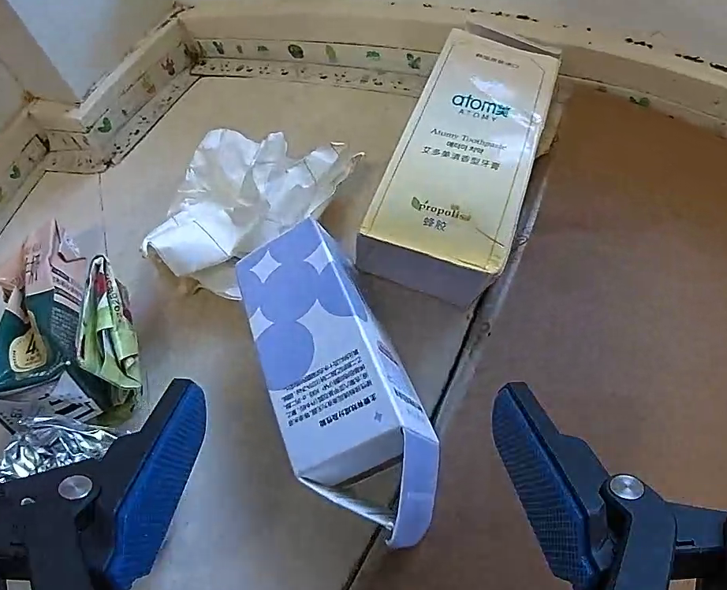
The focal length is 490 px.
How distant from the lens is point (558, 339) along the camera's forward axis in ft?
0.518

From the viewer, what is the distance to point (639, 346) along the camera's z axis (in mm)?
149

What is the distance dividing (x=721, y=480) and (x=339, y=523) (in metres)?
0.129

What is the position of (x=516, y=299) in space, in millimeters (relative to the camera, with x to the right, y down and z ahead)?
(54, 2, 168)

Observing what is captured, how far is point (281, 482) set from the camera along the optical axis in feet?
0.525

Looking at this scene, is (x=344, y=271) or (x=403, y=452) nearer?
(x=403, y=452)

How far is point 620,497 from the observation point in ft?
0.238

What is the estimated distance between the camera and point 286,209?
0.182 m

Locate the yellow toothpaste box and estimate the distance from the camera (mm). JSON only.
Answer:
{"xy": [464, 170], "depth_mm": 167}

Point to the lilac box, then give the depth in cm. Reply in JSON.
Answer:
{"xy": [326, 359], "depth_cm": 13.8}

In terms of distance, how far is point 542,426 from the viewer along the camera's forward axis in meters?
0.094

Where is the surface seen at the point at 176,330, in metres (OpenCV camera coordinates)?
(-0.081, 0.016, 0.202)

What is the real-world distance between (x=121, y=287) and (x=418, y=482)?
14.9cm

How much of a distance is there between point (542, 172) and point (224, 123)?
181mm

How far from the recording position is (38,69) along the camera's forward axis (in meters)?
0.242

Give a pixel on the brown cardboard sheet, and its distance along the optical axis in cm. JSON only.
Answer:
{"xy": [681, 320], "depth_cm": 14.9}

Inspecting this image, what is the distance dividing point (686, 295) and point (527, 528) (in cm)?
9.9

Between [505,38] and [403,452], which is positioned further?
[505,38]

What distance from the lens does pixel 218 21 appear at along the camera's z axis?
0.892ft
